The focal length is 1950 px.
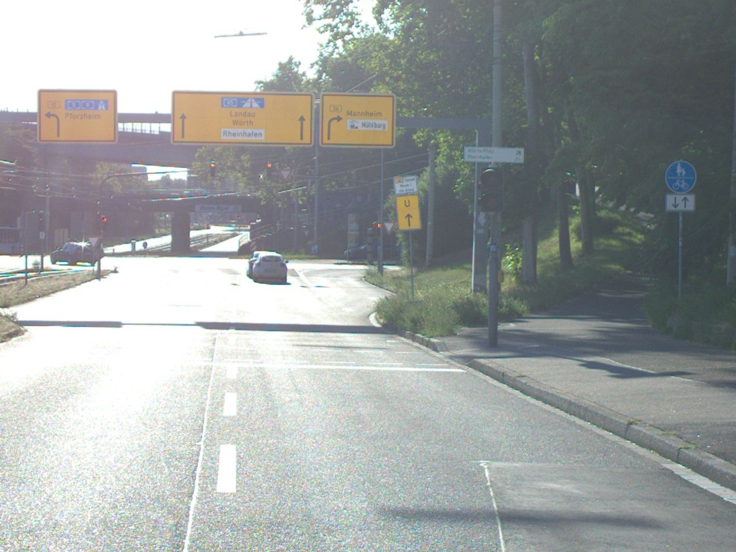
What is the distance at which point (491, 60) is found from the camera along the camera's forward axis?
72804mm

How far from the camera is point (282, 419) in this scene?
1803cm

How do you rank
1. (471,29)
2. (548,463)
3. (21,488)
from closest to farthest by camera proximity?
(21,488)
(548,463)
(471,29)

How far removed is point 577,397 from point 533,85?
53.4m

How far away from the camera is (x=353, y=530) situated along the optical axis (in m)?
10.8

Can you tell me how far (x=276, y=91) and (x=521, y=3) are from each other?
846 centimetres

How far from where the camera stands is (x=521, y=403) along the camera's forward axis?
825 inches

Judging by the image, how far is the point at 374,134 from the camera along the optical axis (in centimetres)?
6209

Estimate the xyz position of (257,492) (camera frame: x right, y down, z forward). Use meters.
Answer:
(-0.69, 1.35, 12.31)

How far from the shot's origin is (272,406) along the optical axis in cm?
1954

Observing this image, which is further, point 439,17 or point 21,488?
point 439,17

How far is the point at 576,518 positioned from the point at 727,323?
19955 mm

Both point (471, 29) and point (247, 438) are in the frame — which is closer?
point (247, 438)

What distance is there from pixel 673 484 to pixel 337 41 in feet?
166

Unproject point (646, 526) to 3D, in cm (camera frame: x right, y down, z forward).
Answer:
(163, 145, 1140)

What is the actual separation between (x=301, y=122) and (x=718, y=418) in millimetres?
45376

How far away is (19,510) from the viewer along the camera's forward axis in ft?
36.9

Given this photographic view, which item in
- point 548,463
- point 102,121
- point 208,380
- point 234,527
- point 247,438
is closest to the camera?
point 234,527

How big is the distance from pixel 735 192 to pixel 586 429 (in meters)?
25.8

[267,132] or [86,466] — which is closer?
[86,466]

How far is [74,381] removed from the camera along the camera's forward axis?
22.8 metres

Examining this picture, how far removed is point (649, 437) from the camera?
1673cm

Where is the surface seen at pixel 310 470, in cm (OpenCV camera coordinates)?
(-41, 136, 1378)
